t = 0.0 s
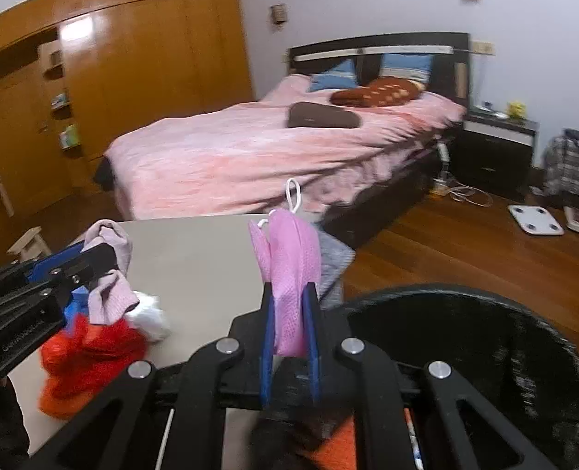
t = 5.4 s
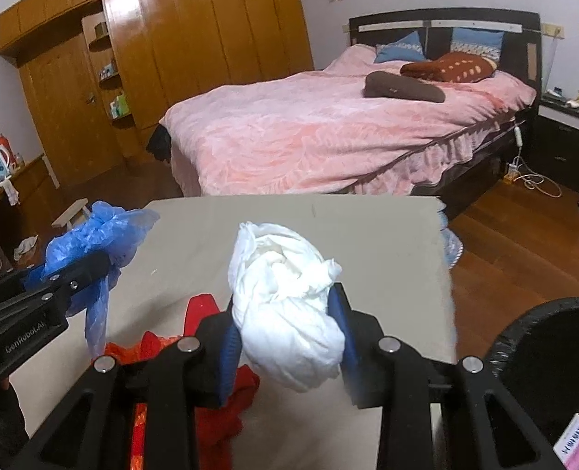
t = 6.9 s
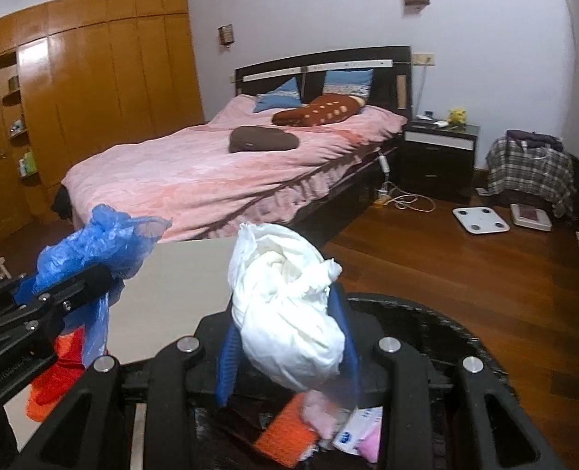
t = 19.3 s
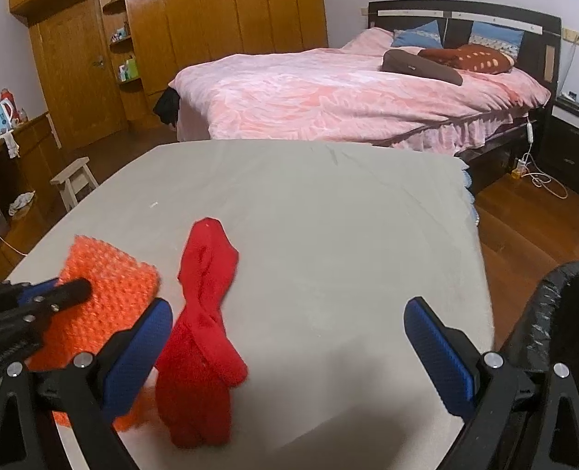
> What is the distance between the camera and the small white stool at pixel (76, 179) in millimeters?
Depth: 1429 mm.
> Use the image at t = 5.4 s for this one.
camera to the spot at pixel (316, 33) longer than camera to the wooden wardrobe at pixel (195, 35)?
yes
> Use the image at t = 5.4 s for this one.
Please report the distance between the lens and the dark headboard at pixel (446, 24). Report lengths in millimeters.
I'd estimate 1437 mm.
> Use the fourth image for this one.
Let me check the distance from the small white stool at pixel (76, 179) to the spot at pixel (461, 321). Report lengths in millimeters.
Just about 2003 mm.
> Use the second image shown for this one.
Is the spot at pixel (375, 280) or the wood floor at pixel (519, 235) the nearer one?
It looks like the spot at pixel (375, 280) is nearer.
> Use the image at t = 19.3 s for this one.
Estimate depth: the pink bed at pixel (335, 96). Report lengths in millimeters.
646 mm from the camera.
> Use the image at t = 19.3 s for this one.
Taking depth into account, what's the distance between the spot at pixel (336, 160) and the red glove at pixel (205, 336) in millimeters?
Somewhere around 287 mm.
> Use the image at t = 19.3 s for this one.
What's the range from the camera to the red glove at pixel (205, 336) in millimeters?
Looks like 169 mm.
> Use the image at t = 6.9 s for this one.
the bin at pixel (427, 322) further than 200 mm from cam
yes
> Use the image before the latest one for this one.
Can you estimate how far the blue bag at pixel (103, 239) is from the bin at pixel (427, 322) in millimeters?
I'd say 365 mm.
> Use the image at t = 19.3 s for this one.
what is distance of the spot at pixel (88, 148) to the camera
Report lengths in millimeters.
It's roughly 2638 mm from the lens.
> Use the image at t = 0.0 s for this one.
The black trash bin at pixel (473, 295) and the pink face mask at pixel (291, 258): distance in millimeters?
Just about 264 mm.
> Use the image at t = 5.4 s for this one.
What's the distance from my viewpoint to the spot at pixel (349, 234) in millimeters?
Depth: 367 mm.
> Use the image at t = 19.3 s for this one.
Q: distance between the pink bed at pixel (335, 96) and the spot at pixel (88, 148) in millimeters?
Around 3268 mm, point to point.
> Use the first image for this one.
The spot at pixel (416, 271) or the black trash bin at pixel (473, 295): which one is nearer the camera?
The nearer one is the black trash bin at pixel (473, 295).
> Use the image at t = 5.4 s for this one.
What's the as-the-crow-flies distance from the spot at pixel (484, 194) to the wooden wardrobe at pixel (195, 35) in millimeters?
roughly 2994 mm
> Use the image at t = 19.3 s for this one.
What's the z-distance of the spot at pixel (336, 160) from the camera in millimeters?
I'd estimate 371 mm.
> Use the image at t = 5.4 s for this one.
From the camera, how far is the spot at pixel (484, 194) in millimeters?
I'd say 1166 mm.
